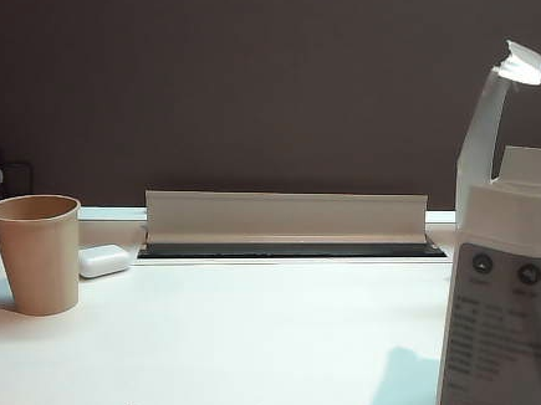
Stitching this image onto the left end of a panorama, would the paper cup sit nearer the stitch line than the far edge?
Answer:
no
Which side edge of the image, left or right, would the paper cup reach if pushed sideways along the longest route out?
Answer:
right
